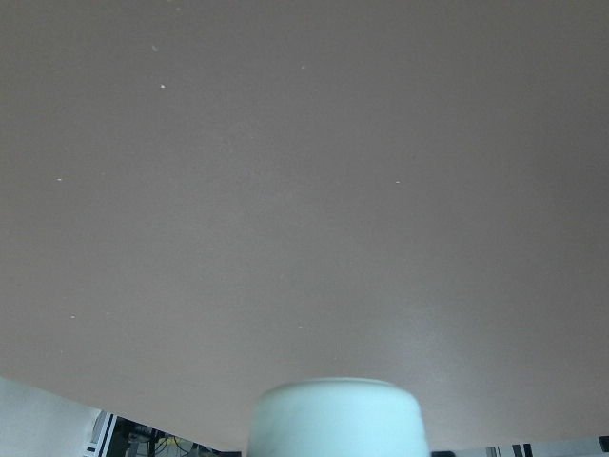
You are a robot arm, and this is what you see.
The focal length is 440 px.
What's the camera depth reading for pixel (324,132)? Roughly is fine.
22 cm, roughly.

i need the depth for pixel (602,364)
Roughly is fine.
It's roughly 45 cm from the lens.

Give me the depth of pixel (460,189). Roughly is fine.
25 cm or so.

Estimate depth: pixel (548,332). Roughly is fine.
It's about 40 cm away.

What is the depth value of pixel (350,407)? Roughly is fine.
It's about 17 cm away.

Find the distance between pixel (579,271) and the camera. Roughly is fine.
I'd say 31 cm.

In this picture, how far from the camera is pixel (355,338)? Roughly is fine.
Somewhere near 42 cm.

